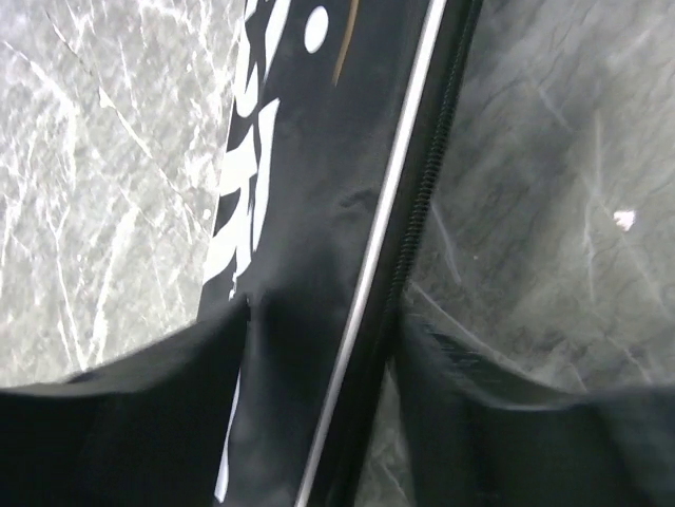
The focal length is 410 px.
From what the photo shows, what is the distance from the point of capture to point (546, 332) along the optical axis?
7.72 inches

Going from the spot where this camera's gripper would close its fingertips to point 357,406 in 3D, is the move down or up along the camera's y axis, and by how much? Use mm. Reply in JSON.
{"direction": "down", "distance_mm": 24}

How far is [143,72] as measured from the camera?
1.095ft

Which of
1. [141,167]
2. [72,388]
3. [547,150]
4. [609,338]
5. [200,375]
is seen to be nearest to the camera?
[72,388]

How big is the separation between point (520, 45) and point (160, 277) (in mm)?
268

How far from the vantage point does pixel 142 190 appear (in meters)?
0.313

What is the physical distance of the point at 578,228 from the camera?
0.198 m

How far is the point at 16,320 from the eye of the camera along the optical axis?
0.347 meters

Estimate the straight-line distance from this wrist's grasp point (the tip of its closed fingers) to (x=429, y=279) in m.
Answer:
0.091

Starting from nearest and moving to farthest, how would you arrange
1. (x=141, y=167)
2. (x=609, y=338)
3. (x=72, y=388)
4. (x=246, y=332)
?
(x=72, y=388)
(x=246, y=332)
(x=609, y=338)
(x=141, y=167)

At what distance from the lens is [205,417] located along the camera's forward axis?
0.098 m

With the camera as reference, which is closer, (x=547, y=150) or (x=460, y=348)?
(x=460, y=348)

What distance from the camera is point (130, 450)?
6.4 cm

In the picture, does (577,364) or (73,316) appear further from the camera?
(73,316)

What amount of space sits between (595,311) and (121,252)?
30.9cm

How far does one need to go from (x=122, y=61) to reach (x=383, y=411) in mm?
346

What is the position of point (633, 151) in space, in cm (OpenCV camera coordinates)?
(14.1, -5.0, 19.4)

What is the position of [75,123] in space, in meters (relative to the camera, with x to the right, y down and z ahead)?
(-0.228, -0.116, 0.358)

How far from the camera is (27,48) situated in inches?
15.92

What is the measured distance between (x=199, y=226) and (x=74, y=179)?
0.483ft

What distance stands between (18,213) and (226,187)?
23.6 centimetres

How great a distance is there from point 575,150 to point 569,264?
0.188 ft

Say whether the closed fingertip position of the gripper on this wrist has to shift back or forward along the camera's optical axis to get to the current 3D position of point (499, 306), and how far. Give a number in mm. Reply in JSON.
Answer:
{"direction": "forward", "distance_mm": 57}

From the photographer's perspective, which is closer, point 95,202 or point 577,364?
point 577,364

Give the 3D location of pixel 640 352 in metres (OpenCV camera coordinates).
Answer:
(0.135, 0.043, 0.181)

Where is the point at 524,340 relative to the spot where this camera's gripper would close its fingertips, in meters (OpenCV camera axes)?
(0.097, 0.023, 0.050)

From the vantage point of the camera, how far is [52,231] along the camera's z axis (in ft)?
1.138
